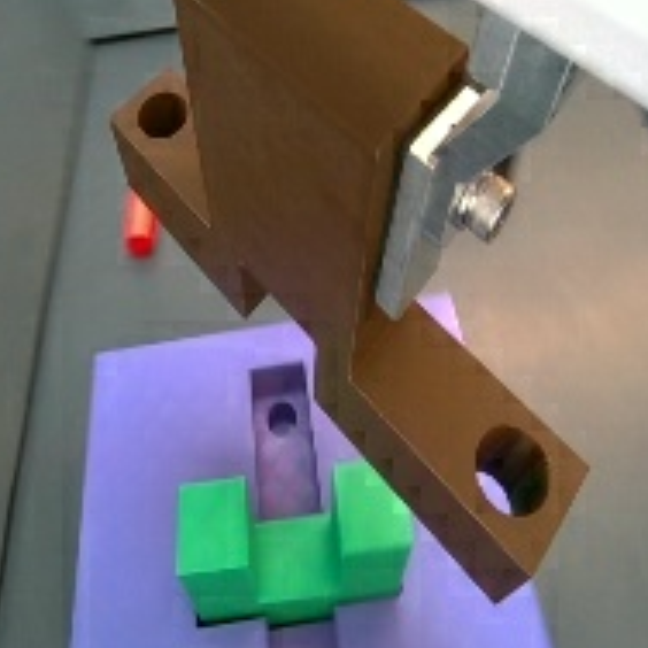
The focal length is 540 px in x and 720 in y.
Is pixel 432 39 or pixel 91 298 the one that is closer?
pixel 432 39

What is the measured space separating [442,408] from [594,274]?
311mm

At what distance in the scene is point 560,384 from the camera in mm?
388

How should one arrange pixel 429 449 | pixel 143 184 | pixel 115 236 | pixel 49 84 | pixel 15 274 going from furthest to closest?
pixel 49 84 > pixel 115 236 > pixel 15 274 > pixel 143 184 > pixel 429 449

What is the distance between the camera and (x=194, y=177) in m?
0.206

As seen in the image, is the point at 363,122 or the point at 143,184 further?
the point at 143,184

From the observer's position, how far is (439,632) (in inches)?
10.51

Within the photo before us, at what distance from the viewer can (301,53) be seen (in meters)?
0.121

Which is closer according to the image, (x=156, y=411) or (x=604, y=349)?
(x=156, y=411)

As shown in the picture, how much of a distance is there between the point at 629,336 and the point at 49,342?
431 mm

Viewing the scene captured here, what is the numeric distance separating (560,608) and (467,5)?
468 mm

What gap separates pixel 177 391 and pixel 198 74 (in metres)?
0.205

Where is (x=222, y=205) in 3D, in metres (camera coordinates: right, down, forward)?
(-0.034, -0.029, 0.175)

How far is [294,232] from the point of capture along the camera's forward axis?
0.150 metres

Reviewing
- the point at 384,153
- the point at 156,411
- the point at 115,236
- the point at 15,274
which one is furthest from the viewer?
the point at 115,236

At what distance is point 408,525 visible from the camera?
0.236 m

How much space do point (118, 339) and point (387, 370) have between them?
0.950ft

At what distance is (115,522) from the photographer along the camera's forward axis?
11.30 inches

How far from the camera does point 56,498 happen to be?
1.145ft

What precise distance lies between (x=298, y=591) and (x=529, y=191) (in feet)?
1.085

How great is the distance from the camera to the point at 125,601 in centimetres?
26.9

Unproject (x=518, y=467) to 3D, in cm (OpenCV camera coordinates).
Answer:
(6.3, 3.5, 18.3)

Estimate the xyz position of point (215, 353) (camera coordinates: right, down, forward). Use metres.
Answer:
(-0.068, 0.014, 0.334)
